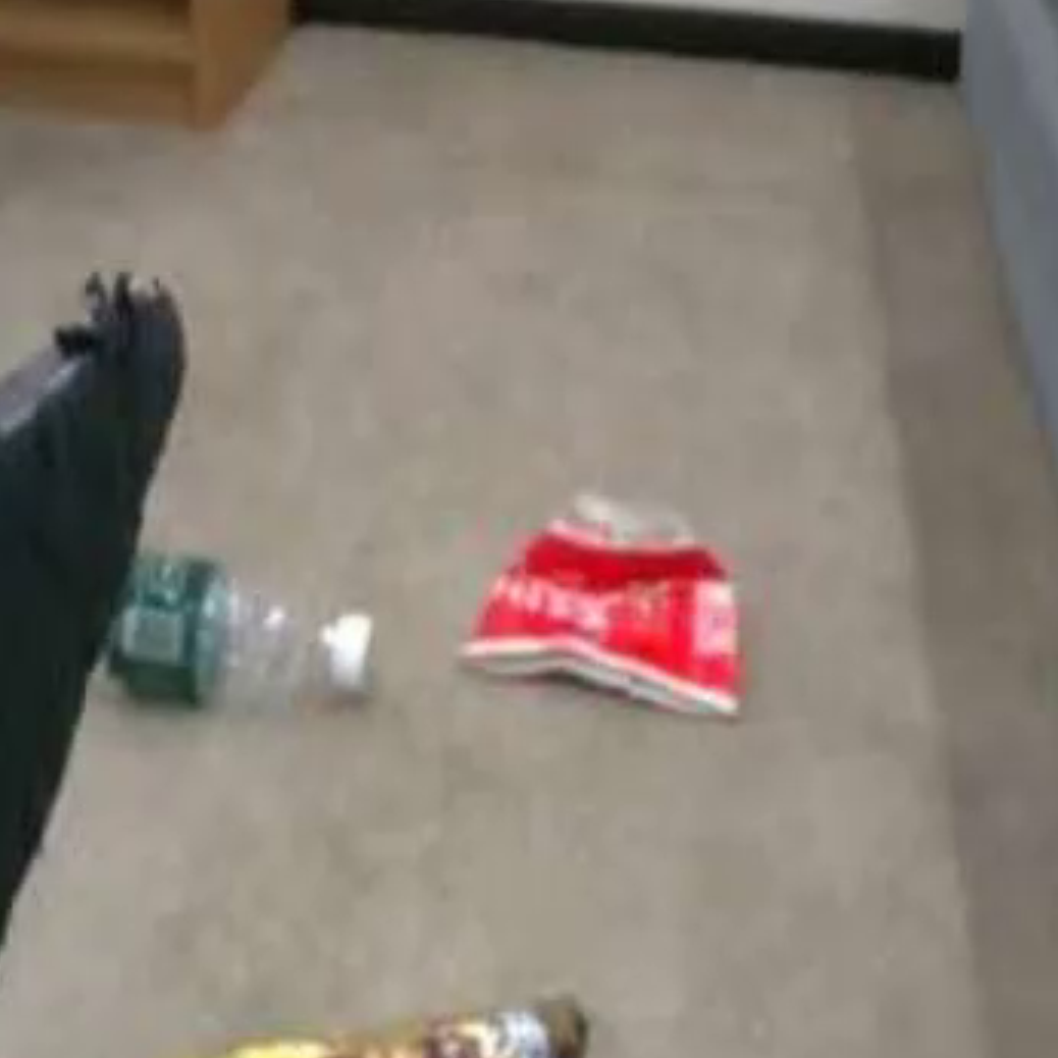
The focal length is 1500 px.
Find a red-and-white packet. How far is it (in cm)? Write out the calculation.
Pixel: (616, 600)
Endpoints: (503, 576), (739, 625)
Size in pixels = sqrt((739 - 503)^2 + (625 - 576)^2) = 241 px
Actual size: about 15.3 cm
Depth = focal length * actual size / size in pixels = 1500 * 15.3 / 241 = 95.2 cm
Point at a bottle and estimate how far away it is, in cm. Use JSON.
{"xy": [200, 640], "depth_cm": 85.8}
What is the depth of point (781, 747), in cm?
89.3
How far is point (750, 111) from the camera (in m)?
1.706
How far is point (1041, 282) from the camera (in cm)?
113.3
